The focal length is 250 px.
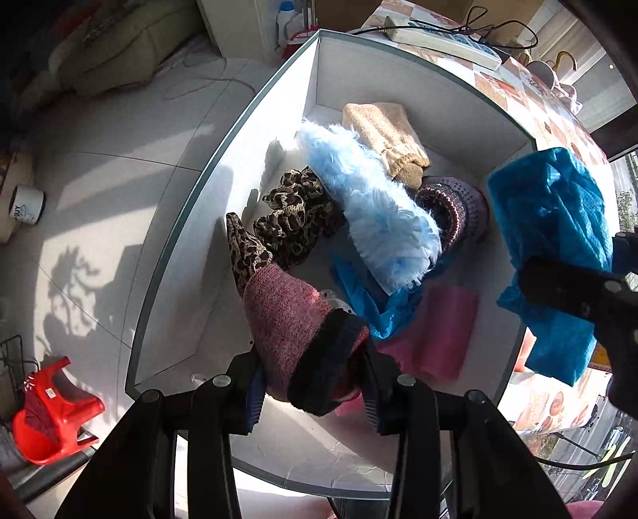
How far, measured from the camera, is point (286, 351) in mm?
86

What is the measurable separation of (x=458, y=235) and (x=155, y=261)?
0.912 metres

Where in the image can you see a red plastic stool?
(52,411)

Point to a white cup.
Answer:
(26, 203)

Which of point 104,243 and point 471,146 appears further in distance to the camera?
point 104,243

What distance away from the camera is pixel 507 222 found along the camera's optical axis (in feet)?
0.238

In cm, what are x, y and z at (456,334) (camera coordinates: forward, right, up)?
(15.5, 10.6, -4.6)

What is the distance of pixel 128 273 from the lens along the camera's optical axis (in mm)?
761

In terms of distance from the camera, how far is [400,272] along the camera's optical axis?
140 mm

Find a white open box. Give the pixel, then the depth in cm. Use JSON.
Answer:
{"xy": [278, 92], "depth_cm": 13.1}

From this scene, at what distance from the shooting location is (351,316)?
0.100m

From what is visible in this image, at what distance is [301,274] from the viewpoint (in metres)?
0.198

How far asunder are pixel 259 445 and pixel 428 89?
0.288 meters

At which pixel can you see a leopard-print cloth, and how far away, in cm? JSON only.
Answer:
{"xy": [295, 215], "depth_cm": 15.1}

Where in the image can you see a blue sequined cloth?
(554,239)

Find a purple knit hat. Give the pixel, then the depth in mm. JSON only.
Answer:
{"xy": [455, 208], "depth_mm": 142}

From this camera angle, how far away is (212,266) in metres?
0.165

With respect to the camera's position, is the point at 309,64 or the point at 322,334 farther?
the point at 309,64

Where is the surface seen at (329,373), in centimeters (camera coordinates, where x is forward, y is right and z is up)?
(8.3, 0.6, -3.6)

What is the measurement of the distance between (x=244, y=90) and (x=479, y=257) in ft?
3.544

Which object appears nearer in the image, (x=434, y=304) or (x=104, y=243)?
(x=434, y=304)

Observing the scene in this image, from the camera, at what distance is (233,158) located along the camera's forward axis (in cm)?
12.6

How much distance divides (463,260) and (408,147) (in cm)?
11.3
